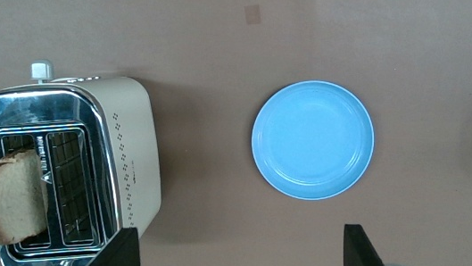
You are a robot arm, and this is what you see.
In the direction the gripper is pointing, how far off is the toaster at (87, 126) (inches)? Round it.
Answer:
9 in forward.
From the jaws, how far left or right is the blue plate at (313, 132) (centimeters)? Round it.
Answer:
Maybe 9 cm to the right.
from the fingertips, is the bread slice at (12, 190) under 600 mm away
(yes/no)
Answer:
yes
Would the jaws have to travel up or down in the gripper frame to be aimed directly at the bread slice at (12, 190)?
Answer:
Move the gripper down.
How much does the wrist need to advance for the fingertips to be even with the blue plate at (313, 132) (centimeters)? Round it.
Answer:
Around 41 cm to go.
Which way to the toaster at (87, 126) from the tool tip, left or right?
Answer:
Left, that's it.
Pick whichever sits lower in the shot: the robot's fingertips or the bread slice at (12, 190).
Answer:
The robot's fingertips are lower in the shot.
